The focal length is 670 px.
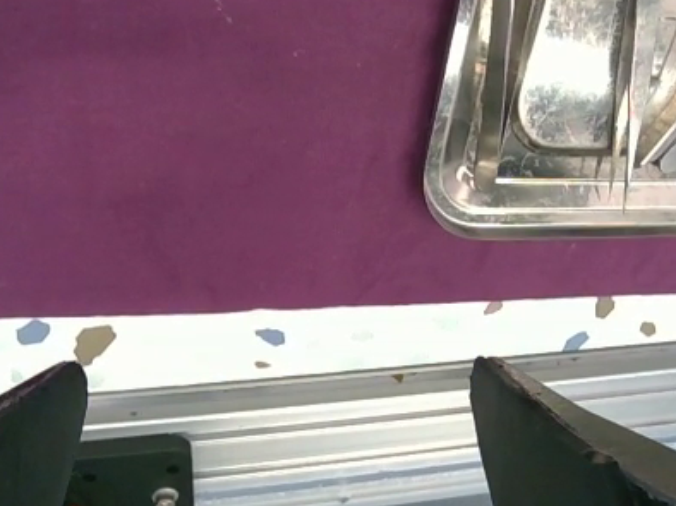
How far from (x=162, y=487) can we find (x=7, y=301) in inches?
5.51

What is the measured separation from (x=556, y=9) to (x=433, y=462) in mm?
252

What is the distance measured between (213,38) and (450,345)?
0.633ft

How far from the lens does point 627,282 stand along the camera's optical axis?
1.112ft

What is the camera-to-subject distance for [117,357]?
300 millimetres

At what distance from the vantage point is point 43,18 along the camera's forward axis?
21.4cm

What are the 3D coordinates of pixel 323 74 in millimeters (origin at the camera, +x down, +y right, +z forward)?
(-65, -6, 245)

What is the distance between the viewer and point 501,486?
127 millimetres

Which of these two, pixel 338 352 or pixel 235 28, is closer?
pixel 235 28

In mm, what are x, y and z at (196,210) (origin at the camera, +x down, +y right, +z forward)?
(-17, -56, 264)

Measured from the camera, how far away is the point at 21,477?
4.31 inches

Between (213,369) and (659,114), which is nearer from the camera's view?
(659,114)

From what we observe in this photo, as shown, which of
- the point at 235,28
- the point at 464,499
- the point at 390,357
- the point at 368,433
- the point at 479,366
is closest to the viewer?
the point at 479,366

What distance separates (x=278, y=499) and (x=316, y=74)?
24.1 centimetres

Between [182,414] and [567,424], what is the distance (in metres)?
0.257

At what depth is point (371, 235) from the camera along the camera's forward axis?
11.38 inches

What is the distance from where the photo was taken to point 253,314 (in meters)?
0.302

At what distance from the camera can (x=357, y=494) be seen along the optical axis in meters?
0.385

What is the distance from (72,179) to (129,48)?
55mm

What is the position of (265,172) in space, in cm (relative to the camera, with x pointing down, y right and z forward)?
(-3.2, -2.9, 26.2)

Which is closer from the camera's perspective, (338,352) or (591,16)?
(591,16)

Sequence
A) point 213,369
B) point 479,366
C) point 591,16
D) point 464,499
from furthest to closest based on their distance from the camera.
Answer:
point 464,499, point 213,369, point 591,16, point 479,366

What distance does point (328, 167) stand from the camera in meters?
0.266
